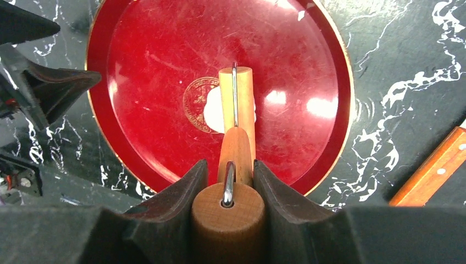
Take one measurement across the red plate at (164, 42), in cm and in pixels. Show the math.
Actual size ≈ 30.1 cm
Edges: (89, 97), (351, 97)
Size in the image = 351 - 89 = 262 px
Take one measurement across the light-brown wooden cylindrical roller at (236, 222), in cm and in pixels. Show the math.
Actual size ≈ 2.7 cm
Edges: (192, 223), (265, 222)
Size in the image = √((265 - 192)² + (223 - 222)²) = 73 px
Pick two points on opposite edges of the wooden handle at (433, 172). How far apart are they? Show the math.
Actual size ≈ 2.7 cm
Edges: (423, 163), (444, 182)
Size in the image = √((444 - 423)² + (182 - 163)²) = 28 px
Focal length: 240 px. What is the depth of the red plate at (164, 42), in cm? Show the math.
Distance = focal length × actual size / size in the image = 240 × 30.1 / 262 = 27.6 cm
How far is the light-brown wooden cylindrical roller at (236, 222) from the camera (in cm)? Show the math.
Distance = focal length × actual size / size in the image = 240 × 2.7 / 73 = 8.9 cm
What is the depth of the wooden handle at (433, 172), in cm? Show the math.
Distance = focal length × actual size / size in the image = 240 × 2.7 / 28 = 23.1 cm
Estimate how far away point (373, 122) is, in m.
0.250
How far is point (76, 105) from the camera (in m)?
0.338
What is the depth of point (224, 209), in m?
0.090
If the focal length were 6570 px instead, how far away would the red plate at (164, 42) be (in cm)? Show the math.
Distance = focal length × actual size / size in the image = 6570 × 30.1 / 262 = 754.8 cm
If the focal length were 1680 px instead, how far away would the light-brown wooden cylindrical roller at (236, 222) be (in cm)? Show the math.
Distance = focal length × actual size / size in the image = 1680 × 2.7 / 73 = 62.1 cm
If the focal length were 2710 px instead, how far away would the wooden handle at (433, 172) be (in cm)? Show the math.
Distance = focal length × actual size / size in the image = 2710 × 2.7 / 28 = 261.3 cm
